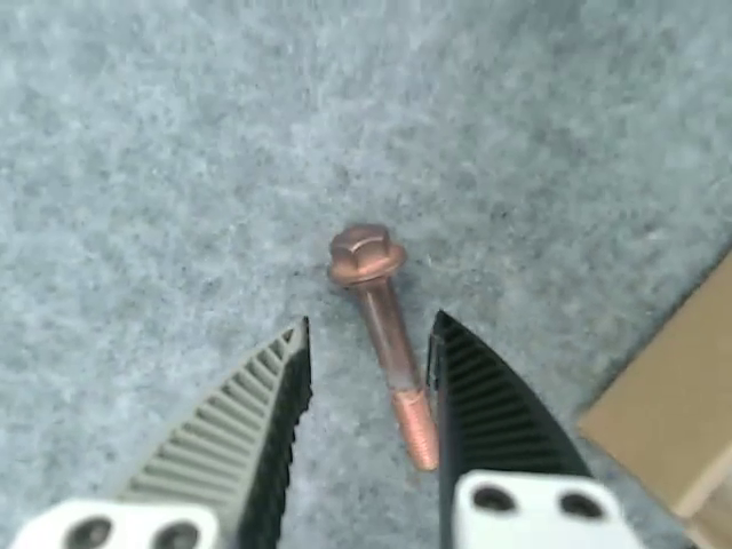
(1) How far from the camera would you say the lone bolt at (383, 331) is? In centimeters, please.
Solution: 13.2 centimeters
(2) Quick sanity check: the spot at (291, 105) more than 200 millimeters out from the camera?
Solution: no
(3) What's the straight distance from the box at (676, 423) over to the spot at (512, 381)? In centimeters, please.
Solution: 5.7 centimeters
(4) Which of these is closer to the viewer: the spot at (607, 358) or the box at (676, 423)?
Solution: the box at (676, 423)
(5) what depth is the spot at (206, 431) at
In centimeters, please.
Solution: 9.1 centimeters
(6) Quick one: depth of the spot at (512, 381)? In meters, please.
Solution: 0.102 meters
